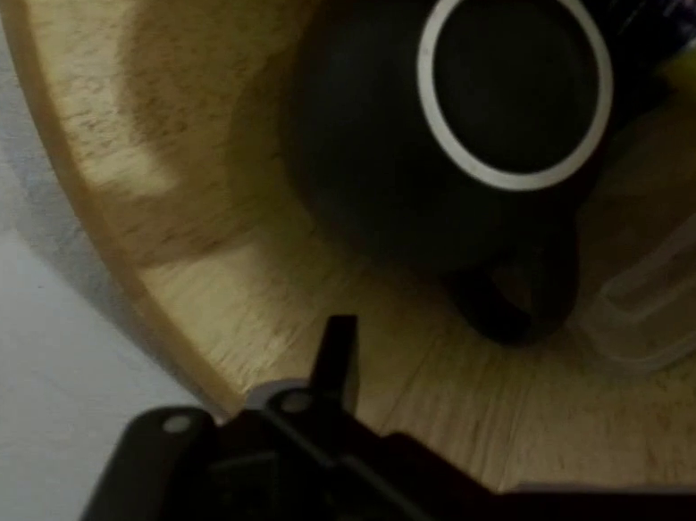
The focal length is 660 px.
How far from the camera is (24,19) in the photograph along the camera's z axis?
21.3 centimetres

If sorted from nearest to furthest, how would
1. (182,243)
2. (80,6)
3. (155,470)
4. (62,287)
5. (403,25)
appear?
(155,470), (403,25), (80,6), (182,243), (62,287)

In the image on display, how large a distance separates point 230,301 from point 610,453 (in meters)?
0.141

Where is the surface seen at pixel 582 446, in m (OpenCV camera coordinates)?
(0.077, 0.061, 0.209)

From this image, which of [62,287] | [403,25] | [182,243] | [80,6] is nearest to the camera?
[403,25]

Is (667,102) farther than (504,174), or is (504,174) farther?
(667,102)

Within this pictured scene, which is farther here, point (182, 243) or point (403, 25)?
point (182, 243)

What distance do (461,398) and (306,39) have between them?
0.431 ft

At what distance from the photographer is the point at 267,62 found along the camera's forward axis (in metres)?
0.249

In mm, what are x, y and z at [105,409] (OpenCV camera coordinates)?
(-87, 54, 247)

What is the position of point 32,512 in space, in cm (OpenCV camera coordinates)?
(-10.5, 8.4, 22.9)

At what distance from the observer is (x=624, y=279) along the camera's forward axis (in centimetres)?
20.9

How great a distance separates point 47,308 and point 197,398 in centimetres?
6.8

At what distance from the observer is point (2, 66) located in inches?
13.49

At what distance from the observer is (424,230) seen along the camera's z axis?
0.623 feet

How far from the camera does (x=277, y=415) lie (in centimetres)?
11.2

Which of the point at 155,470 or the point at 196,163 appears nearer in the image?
the point at 155,470

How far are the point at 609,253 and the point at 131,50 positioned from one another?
0.174 meters

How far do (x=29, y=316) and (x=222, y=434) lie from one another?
17.6cm

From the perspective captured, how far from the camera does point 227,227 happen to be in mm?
247

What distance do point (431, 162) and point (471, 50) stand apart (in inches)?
1.21

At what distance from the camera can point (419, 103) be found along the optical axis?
6.61 inches

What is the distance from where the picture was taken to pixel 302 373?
0.242 meters
